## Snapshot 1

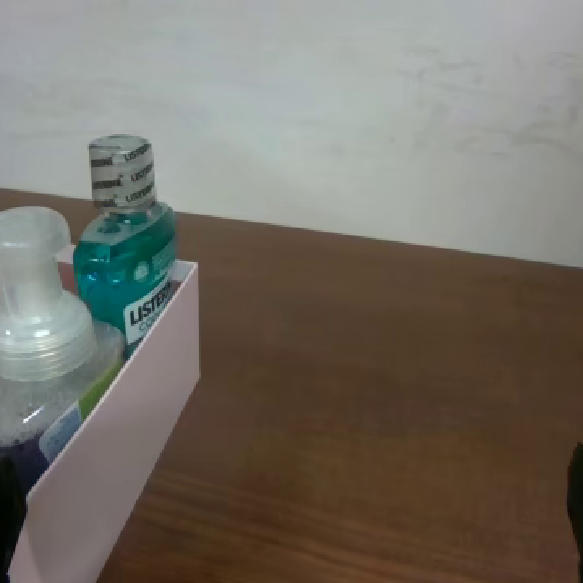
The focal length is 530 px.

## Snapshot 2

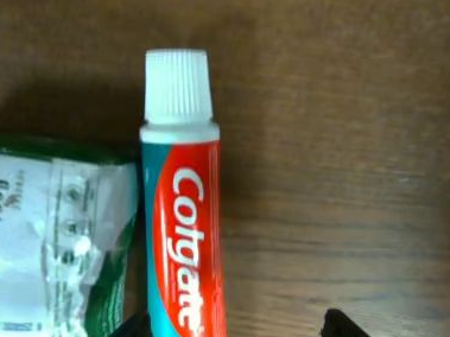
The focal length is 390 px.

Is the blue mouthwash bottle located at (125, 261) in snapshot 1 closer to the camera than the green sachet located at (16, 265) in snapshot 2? No
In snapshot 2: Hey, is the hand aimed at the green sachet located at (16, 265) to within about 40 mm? No
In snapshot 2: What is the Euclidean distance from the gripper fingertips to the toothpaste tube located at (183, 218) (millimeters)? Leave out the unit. 31
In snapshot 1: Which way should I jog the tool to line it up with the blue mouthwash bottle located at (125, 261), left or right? left
